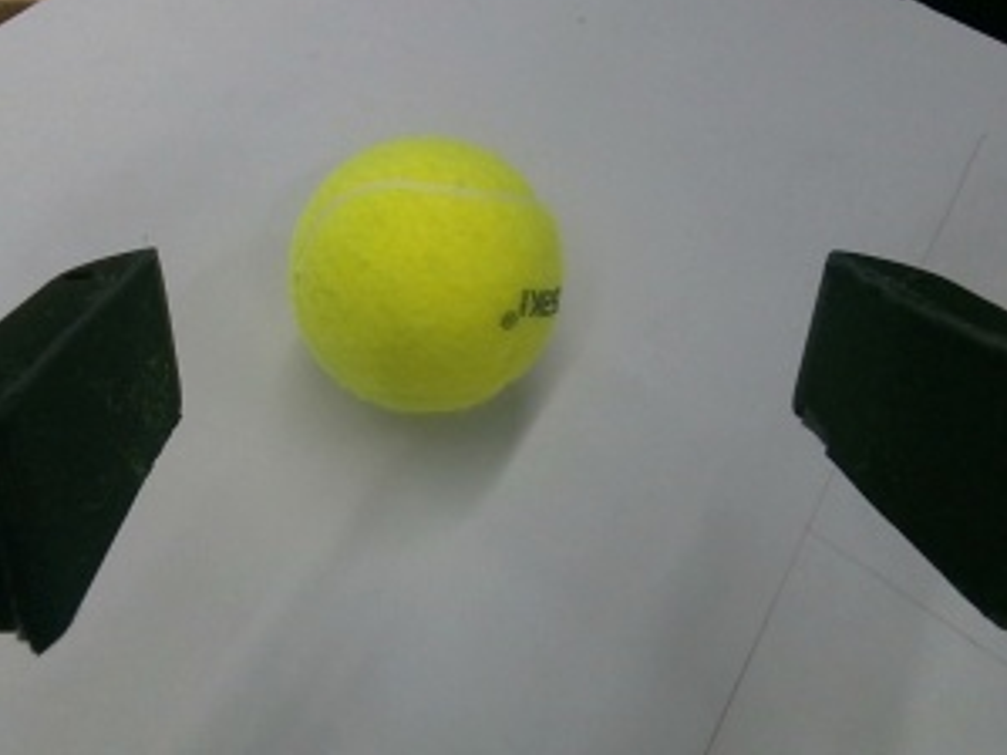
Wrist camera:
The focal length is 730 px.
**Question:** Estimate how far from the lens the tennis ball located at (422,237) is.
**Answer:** 14.9cm

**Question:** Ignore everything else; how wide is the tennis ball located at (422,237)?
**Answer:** 6.1cm

